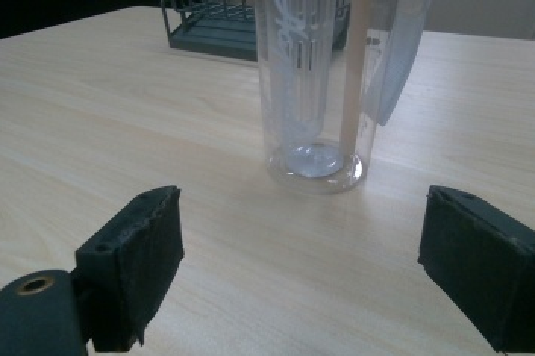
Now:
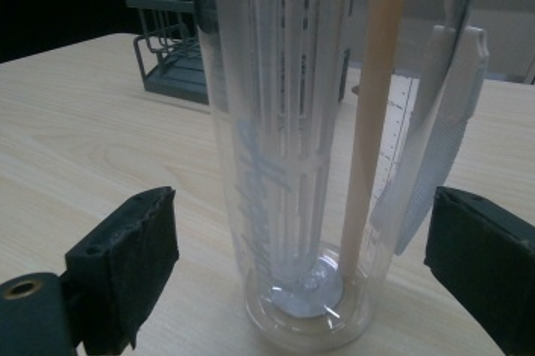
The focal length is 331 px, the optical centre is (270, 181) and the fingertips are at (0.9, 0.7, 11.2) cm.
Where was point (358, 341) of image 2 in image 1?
[353, 188]
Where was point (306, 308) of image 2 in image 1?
[315, 171]
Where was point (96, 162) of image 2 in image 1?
[137, 95]
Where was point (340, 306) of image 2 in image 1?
[340, 173]
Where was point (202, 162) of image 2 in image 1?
[226, 94]
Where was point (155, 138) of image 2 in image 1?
[184, 79]
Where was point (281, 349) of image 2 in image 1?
[296, 195]
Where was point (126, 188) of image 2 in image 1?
[166, 111]
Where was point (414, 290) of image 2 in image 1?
[395, 163]
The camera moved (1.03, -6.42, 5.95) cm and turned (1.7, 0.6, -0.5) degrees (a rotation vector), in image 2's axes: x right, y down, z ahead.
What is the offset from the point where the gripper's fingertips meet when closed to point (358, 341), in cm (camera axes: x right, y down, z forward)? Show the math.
In image 1: (353, 188)
Lens distortion: small
Without the rotation = (353, 188) rotated by (-1.7, -0.6, 0.5) degrees = (349, 199)
Parallax in y = 199 - 341 = -142 px
Pixels from centre = 199 - 181 = 18 px
Depth = (focal length * move down - pixels from centre * move ahead) / parallax = (331 * (-6.42) - 18 * 5.95) / (-142) = (-2125.02 - 107.1) / (-142) = -2232.12 / (-142) = 15.7 cm
Right of the camera = (x - centre x) * depth / focal length = (358 - 270) * 15.7 / 331 = 4.2 cm
Down from the camera = (y - centre y) * depth / focal length = (341 - 181) * 15.7 / 331 = 7.6 cm
From the fingertips = (right, down, depth) - fingertips = (4.2, 7.6, 15.7) - (0.9, 0.7, 11.2) = (3.3, 6.9, 4.5) cm
If I closed now, would that point be between the fingertips? no
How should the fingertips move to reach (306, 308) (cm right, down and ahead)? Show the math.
In image 1: (315, 171)
Lens distortion: small
Without the rotation = (315, 171) rotated by (-1.7, -0.6, 0.5) degrees = (311, 181)
Parallax in y = 181 - 308 = -127 px
Pixels from centre = 181 - 181 = 0 px
Depth = (focal length * move down - pixels from centre * move ahead) / parallax = (331 * (-6.42) - 0 * 5.95) / (-127) = (-2125.02 - 0) / (-127) = -2125.02 / (-127) = 16.7 cm
Right of the camera = (x - centre x) * depth / focal length = (306 - 270) * 16.7 / 331 = 1.8 cm
Down from the camera = (y - centre y) * depth / focal length = (308 - 181) * 16.7 / 331 = 6.4 cm
From the fingertips = (right, down, depth) - fingertips = (1.8, 6.4, 16.7) - (0.9, 0.7, 11.2) = (0.9, 5.7, 5.5) cm
If I closed now, would that point be between the fingertips? no
